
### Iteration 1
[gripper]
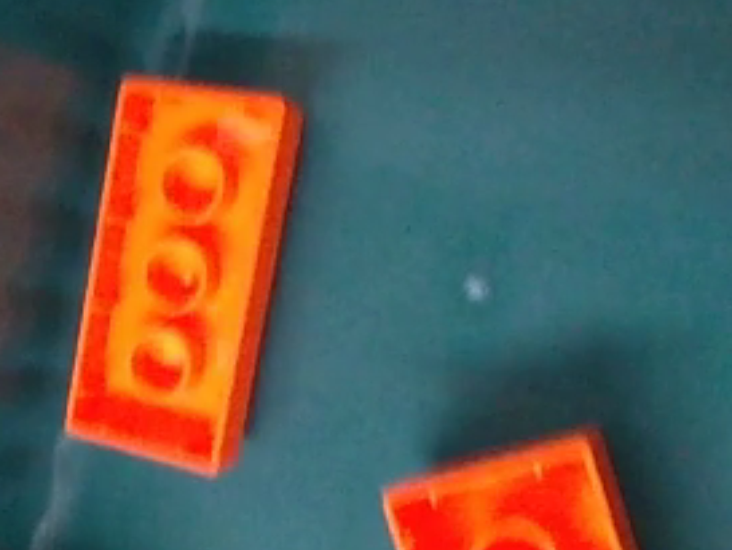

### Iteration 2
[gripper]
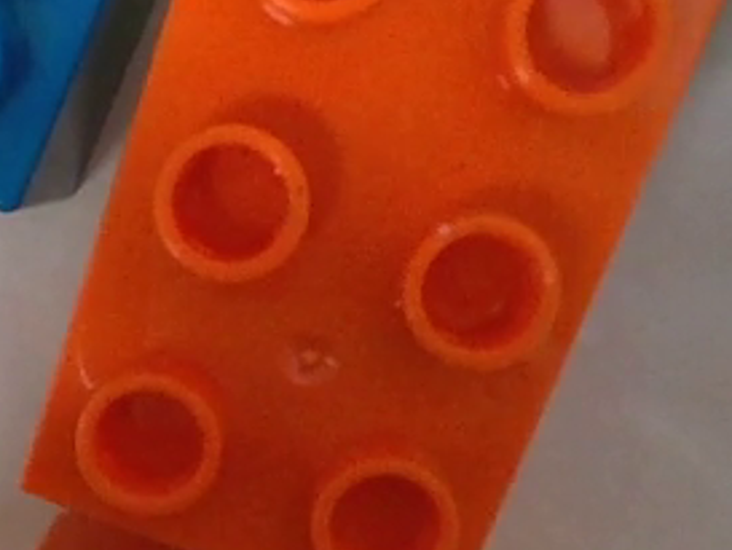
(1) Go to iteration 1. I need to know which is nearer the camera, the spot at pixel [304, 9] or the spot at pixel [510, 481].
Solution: The spot at pixel [510, 481].

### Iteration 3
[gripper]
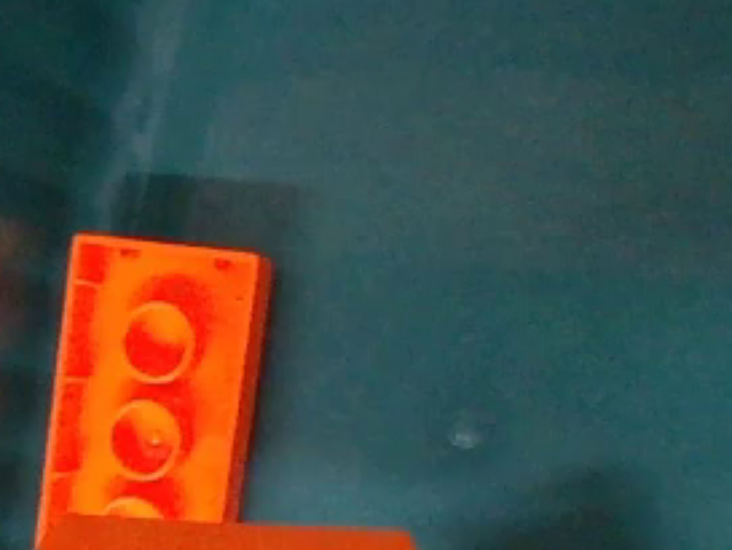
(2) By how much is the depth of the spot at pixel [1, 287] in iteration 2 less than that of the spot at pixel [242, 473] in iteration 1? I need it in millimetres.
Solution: 107 mm.
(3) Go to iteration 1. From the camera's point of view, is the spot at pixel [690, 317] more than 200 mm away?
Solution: No.
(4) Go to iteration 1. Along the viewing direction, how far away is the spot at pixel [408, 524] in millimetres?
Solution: 162 mm.
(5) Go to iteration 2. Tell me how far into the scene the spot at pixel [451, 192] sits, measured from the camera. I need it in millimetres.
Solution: 68 mm.
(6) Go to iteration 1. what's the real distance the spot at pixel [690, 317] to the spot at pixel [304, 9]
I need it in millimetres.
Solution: 83 mm.
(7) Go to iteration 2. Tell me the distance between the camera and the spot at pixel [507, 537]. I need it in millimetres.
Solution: 92 mm.
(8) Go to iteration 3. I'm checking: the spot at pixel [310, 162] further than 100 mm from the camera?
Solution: Yes.
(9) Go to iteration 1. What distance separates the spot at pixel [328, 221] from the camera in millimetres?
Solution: 190 mm.
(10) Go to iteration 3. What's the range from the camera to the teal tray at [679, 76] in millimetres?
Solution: 170 mm.
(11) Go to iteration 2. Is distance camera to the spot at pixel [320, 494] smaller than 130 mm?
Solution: Yes.
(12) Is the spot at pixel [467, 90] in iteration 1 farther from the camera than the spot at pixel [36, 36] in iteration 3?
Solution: Yes.
